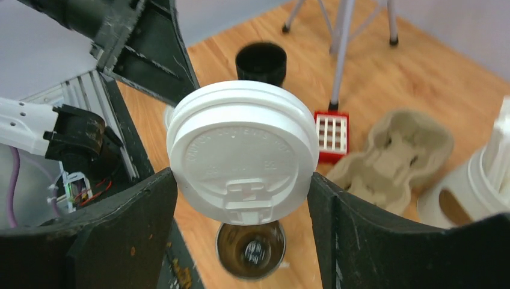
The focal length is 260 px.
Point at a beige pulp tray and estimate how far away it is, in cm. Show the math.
Location: (377, 174)
Endpoints: (367, 137), (422, 183)
Span in pixels = √((422 − 367)² + (183 − 137)²) = 72 px
True span ≈ 10.0 cm
Depth = focal length × true span / span in pixels = 260 × 10.0 / 72 = 36.1 cm
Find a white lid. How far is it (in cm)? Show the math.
Location: (243, 141)
Endpoints: (170, 160), (318, 145)
Span in pixels = √((318 − 170)² + (160 − 145)²) = 149 px
True span ≈ 7.4 cm
Depth = focal length × true span / span in pixels = 260 × 7.4 / 149 = 12.9 cm
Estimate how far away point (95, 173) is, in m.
0.451
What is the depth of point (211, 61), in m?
0.637
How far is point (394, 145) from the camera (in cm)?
42.6
